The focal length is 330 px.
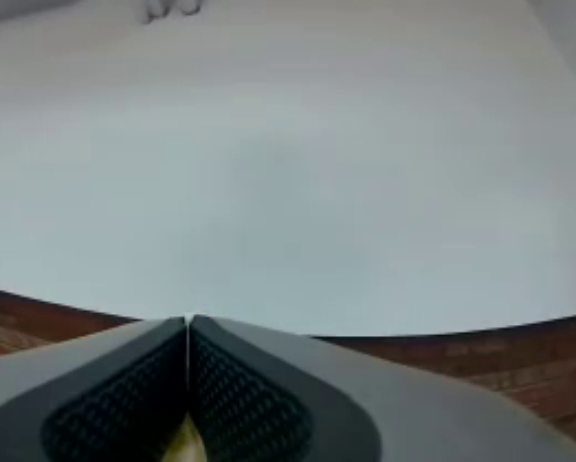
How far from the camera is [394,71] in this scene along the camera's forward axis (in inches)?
48.22

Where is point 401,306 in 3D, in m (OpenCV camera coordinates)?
(0.322, 0.217, 0.983)

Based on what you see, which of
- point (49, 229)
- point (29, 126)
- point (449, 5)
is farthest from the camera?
point (449, 5)

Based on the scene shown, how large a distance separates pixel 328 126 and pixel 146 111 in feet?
2.304

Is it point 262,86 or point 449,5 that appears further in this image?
point 449,5

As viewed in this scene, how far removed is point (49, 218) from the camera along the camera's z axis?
39.62 inches

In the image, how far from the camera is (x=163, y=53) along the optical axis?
1.240m

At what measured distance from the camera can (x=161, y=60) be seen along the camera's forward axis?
122.8 centimetres

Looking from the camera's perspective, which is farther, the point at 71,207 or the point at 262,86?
the point at 262,86

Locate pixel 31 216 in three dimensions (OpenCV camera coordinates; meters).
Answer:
(-0.940, -0.013, 1.004)

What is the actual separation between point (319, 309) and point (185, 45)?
1189mm

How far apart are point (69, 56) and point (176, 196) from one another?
1.039m

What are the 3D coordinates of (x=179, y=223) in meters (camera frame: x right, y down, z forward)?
(-0.342, -0.017, 1.025)

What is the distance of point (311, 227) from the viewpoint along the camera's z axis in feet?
3.405

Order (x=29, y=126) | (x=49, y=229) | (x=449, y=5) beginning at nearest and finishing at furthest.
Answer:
(x=49, y=229), (x=29, y=126), (x=449, y=5)

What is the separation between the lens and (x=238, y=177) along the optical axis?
1.080 m

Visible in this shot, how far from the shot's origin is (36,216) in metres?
1.005

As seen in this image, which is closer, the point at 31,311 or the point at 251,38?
the point at 31,311

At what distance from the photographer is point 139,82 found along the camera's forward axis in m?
1.192

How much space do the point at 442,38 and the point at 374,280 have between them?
1.069 meters

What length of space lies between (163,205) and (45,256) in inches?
18.62

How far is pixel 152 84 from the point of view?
1.187 metres

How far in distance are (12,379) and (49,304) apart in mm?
1192
